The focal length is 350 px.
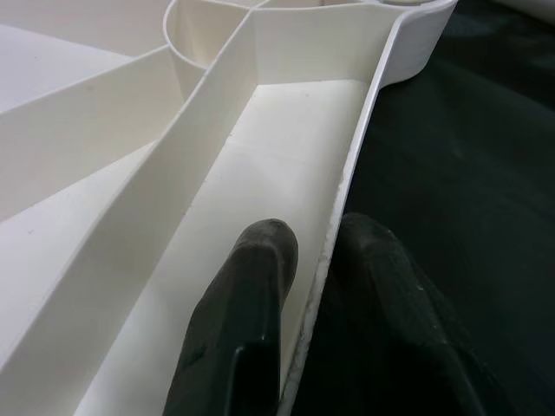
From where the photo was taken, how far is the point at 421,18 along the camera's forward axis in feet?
0.485

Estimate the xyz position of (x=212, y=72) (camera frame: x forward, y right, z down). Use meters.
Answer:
(0.148, -0.029, -0.057)

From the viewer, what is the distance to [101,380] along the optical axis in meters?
0.113

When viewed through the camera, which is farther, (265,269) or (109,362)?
(109,362)

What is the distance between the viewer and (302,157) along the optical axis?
16.4 cm

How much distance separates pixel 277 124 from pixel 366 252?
0.121m

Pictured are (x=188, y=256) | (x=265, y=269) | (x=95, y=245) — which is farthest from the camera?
(x=188, y=256)

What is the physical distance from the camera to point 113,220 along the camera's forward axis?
4.20 inches

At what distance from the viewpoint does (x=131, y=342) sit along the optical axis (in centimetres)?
12.2

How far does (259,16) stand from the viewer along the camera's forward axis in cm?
17.6

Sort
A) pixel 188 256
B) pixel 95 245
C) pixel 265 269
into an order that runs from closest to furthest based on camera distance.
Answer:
pixel 265 269
pixel 95 245
pixel 188 256

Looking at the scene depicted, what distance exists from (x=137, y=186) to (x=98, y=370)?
62 mm

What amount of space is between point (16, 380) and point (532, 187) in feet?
0.621

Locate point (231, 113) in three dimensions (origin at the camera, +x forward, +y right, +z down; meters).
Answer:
(0.169, -0.024, -0.045)

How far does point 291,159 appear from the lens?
0.539 ft

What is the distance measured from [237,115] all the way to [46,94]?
0.083 metres

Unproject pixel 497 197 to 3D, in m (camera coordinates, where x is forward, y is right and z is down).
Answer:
(0.146, 0.090, -0.004)

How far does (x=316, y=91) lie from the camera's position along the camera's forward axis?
0.618 feet

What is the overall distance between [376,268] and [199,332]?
3.5 centimetres

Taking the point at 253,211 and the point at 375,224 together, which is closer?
the point at 375,224

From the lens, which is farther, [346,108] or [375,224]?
[346,108]

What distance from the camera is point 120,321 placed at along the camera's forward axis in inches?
4.81

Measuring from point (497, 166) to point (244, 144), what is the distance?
0.115m
